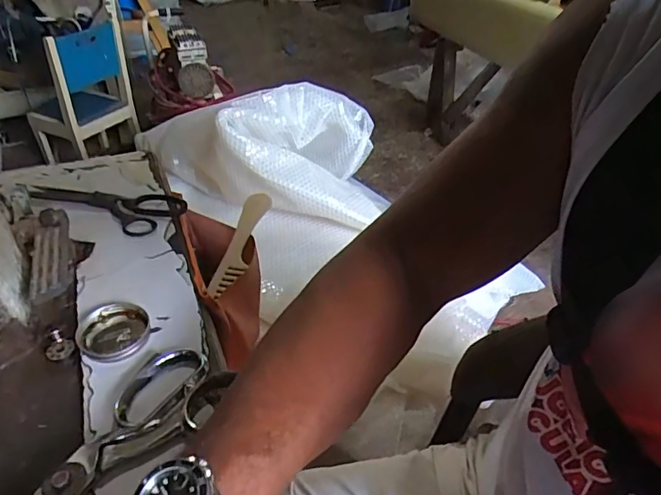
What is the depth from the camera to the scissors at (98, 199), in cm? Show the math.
Edge pixels: (29, 195), (187, 206)
True size across the line of sight ~ 18.3 cm
Size in the image = sqrt((187 - 29)**2 + (206 - 195)**2) = 158 px
Focal length ~ 490 px
Distance = focal length * true size / size in the image = 490 * 18.3 / 158 = 56.8 cm
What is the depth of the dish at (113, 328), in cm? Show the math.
Edge pixels: (76, 331), (150, 331)
True size across the line of sight ~ 6.1 cm
Size in the image = 150 - 76 = 74 px
Distance = focal length * true size / size in the image = 490 * 6.1 / 74 = 40.4 cm
